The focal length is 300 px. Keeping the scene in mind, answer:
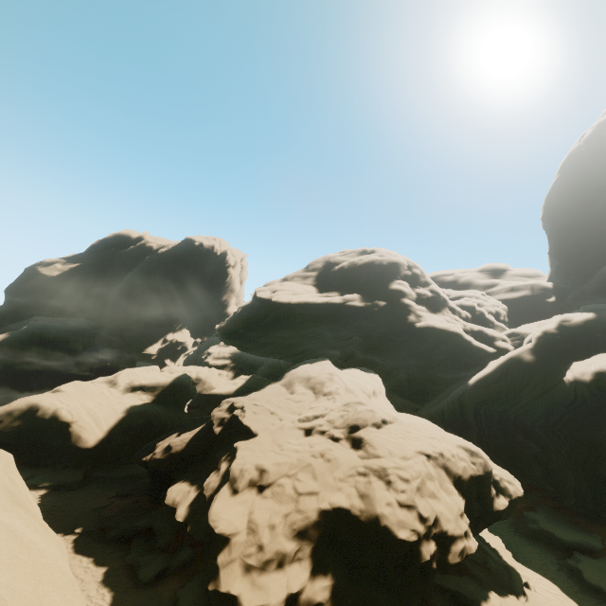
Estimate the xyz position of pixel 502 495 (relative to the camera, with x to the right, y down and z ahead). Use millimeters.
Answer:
(11101, 10731, 16875)

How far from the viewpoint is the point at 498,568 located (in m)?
15.4

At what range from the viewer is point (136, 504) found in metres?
17.7

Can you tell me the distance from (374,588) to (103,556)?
12315 mm

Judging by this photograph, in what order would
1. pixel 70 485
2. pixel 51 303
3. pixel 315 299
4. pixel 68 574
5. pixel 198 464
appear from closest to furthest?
pixel 68 574, pixel 198 464, pixel 70 485, pixel 315 299, pixel 51 303

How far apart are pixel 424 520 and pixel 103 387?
32.3 m

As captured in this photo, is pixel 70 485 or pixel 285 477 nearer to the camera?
pixel 285 477

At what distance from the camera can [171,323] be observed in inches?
2180

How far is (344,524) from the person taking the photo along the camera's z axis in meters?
11.8

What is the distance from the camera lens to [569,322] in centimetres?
2981

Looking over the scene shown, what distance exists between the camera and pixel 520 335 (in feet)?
135

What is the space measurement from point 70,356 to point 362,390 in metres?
47.7

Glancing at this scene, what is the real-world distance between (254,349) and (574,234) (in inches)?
2272

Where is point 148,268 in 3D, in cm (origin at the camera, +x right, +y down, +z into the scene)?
(-2971, -663, 5816)

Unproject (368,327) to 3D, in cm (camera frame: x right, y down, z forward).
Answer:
(764, 280, 3516)

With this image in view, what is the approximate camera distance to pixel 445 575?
13.5 m

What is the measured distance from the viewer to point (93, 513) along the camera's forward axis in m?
17.2

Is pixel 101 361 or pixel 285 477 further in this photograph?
pixel 101 361

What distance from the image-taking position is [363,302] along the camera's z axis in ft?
108

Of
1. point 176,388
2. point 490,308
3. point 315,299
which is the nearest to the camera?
point 315,299

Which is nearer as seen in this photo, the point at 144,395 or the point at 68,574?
the point at 68,574

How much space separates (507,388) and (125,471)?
35.3 meters

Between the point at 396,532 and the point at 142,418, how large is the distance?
24855 mm
